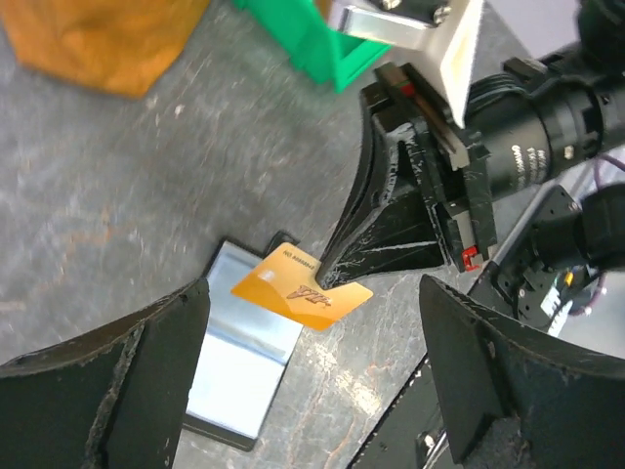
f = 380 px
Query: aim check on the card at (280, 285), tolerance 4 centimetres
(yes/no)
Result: No
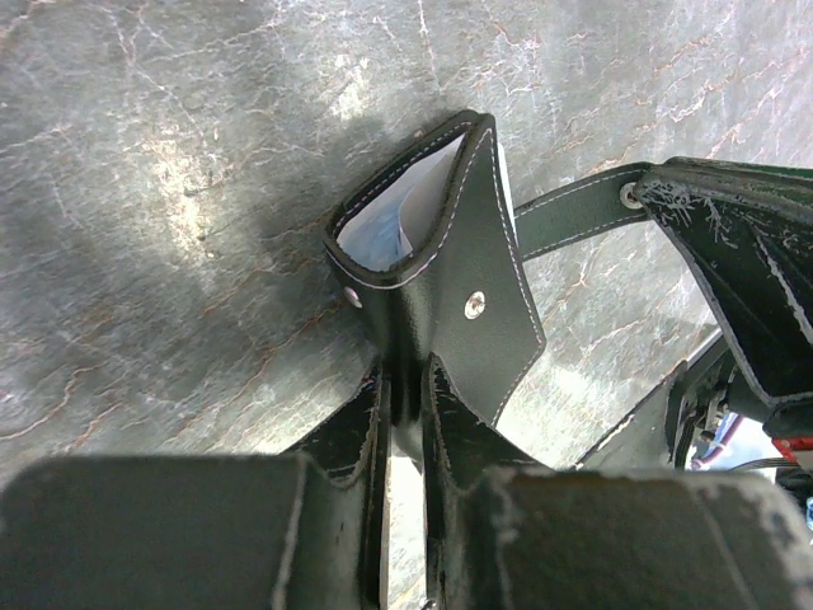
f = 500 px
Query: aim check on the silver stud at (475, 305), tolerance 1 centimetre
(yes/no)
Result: No
